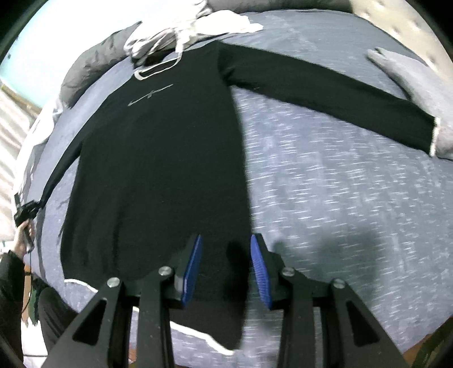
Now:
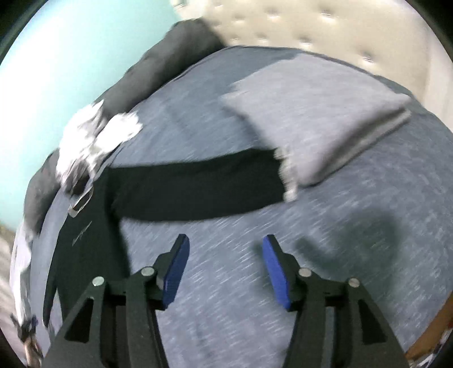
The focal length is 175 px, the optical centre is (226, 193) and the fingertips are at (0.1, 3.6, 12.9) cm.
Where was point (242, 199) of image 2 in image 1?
[391, 130]
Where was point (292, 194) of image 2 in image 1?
[433, 151]
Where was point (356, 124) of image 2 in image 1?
out of view
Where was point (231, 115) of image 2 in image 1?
[379, 69]
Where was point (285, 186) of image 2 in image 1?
[431, 143]
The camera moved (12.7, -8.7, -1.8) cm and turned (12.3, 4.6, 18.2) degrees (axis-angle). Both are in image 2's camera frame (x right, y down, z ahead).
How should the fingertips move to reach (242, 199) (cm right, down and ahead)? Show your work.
Match in image 1: (391, 130)
Lens distortion: too large to triangulate
Estimated depth ≈ 20.2 cm
Right of the camera = (x - centre x) × depth / focal length = (242 - 226) × 20.2 / 175 = 1.8 cm
Down from the camera = (y - centre y) × depth / focal length = (199 - 193) × 20.2 / 175 = 0.7 cm
Offset = (right, down, depth) - fingertips = (1.8, 0.7, 20.2) - (0.1, 3.6, 12.9) = (1.7, -2.9, 7.3) cm
Is that point where the fingertips would close? no
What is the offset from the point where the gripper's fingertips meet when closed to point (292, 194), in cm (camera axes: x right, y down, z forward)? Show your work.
Match in image 1: (433, 151)
Lens distortion: too large to triangulate
Estimated depth ≈ 18.3 cm
Right of the camera ≈ 7.3 cm
Down from the camera ≈ 0.1 cm
Offset = (right, down, depth) - fingertips = (7.3, 0.1, 18.3) - (0.1, 3.6, 12.9) = (7.2, -3.5, 5.4) cm
Is that point where the fingertips would close? no
